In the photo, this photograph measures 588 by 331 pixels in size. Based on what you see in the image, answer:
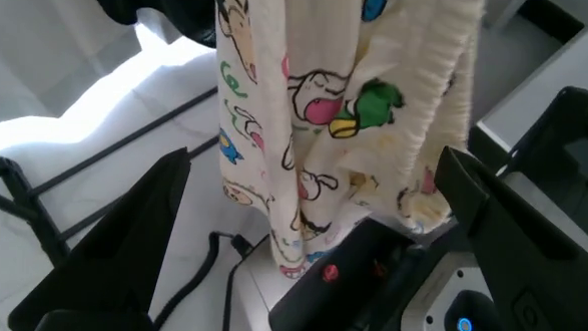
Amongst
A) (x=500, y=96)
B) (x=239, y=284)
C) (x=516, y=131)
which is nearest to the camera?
(x=239, y=284)

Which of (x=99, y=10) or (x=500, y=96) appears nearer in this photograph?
(x=99, y=10)

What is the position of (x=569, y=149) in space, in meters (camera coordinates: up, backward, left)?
(0.020, -0.411, -0.345)

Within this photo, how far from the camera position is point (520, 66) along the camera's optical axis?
1.22 metres

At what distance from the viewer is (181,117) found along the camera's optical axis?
91.3 cm

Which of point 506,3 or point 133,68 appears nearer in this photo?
point 133,68

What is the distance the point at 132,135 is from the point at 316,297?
64.5 centimetres

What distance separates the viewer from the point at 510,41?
1271 millimetres

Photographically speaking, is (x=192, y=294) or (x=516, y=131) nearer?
(x=192, y=294)

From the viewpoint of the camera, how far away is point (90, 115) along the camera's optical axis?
2.853ft

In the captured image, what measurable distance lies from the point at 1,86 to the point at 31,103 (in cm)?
7.0

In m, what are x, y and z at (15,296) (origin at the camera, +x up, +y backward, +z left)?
(-0.276, -0.667, 0.588)

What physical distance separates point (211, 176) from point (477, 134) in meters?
0.76

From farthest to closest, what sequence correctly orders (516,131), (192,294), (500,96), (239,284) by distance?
(500,96), (516,131), (192,294), (239,284)

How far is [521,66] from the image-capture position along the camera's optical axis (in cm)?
121.5

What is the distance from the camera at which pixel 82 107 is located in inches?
34.40

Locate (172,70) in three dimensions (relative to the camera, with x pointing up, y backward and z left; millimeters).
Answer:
(285, -974, 365)

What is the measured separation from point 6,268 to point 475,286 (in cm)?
88.5

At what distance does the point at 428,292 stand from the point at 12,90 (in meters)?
1.03

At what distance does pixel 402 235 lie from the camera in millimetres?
607

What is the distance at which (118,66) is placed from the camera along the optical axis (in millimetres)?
942

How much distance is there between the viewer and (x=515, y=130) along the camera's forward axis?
34.10 inches

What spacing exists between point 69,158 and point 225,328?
24.19 inches
